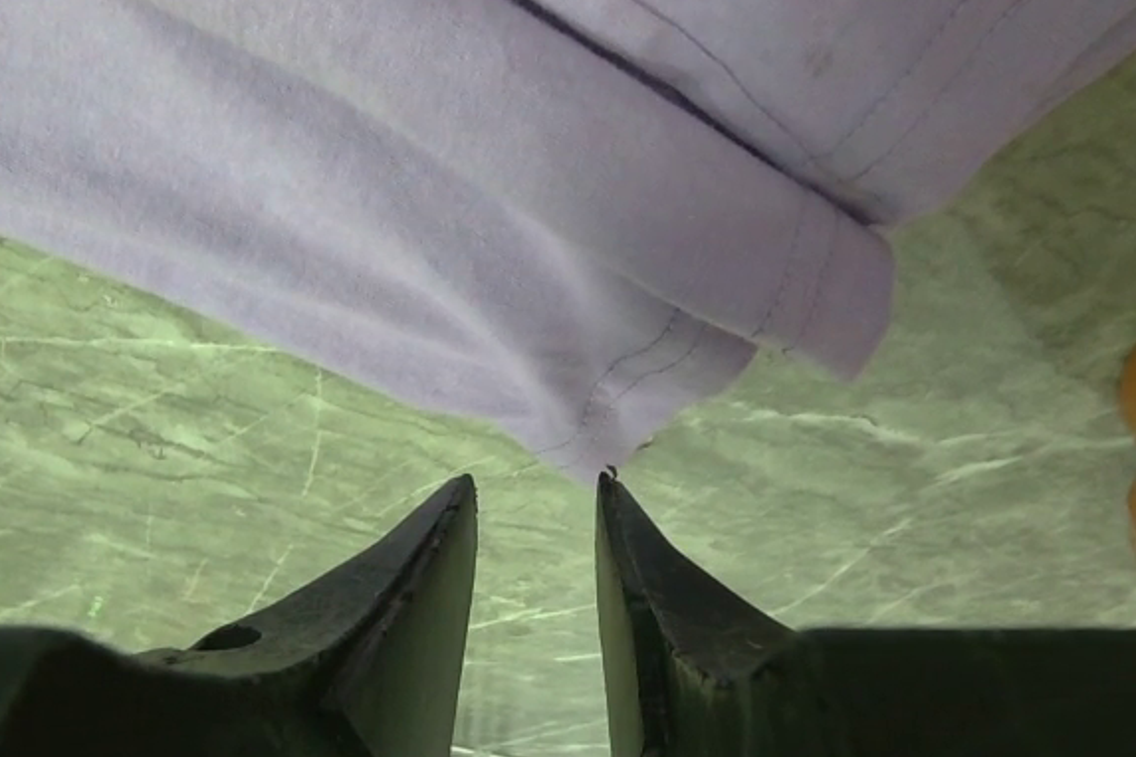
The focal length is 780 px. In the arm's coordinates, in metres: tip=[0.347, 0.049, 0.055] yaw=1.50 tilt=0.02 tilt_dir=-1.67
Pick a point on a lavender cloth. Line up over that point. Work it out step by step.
Lavender cloth: pixel (304, 133)
Where the gripper would land: (540, 378)
Gap right in the image ≈ -0.038 m
Gap up in the image ≈ 0.055 m
Image right, in the arm's axes = (cos(yaw), sin(yaw)) = (cos(1.50), sin(1.50)) = (0.071, 0.997)
Image up, in the arm's axes = (-sin(yaw), cos(yaw)) = (-0.997, 0.071)
Move = gap right × image right + gap up × image up = -0.038 × (0.071, 0.997) + 0.055 × (-0.997, 0.071) = (-0.058, -0.034) m
Goal = tip + move = (0.347, 0.049) + (-0.058, -0.034) = (0.289, 0.015) m
Distance to move = √((-0.058)² + (-0.034)²) = 0.067 m
Lined up before moving (within 0.02 m)? 0.067 ≥ 0.02, so no
